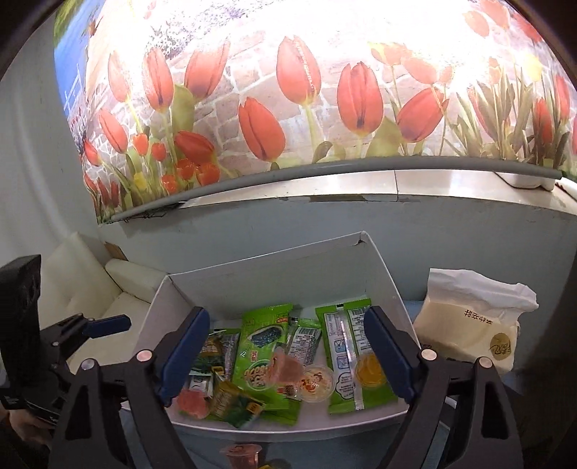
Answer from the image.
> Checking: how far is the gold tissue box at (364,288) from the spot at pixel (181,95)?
The camera can't see the gold tissue box from here.
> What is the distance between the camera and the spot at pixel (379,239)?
34.4cm
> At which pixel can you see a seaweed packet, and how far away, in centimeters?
(261,342), 26.9cm
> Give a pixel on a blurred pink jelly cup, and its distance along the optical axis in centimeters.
(285,368), 23.3cm
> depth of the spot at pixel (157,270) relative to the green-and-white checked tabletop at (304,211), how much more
I can't find the green-and-white checked tabletop in this picture.
